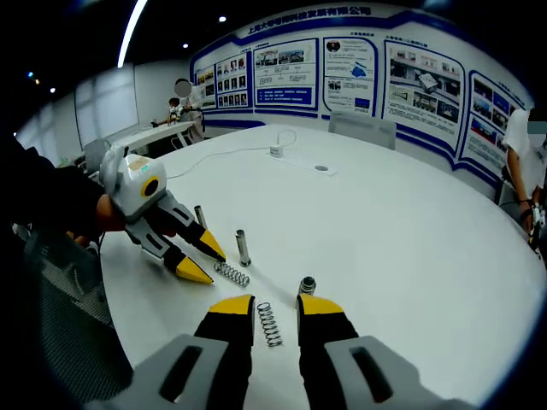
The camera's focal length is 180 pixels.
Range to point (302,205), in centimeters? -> 35.9 cm
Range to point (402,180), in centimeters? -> 47.9 cm
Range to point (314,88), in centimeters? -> 191.2 cm
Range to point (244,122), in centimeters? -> 306.3 cm
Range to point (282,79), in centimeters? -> 211.2 cm
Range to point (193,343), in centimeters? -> 4.8 cm
